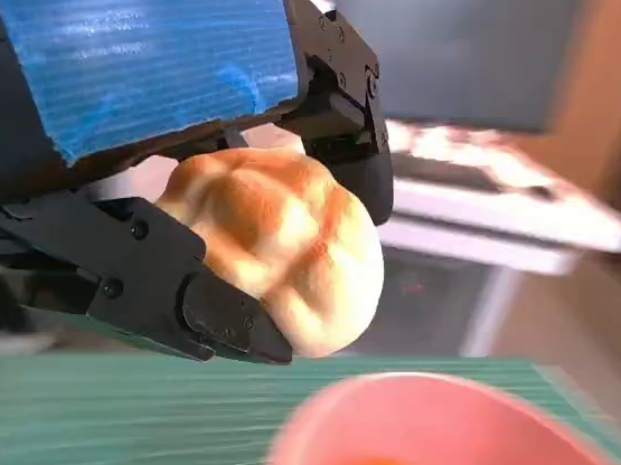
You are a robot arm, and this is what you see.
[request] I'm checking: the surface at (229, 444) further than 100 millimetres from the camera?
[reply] Yes.
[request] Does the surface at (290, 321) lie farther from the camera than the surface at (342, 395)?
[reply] No.
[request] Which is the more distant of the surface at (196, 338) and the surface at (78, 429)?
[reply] The surface at (78, 429).
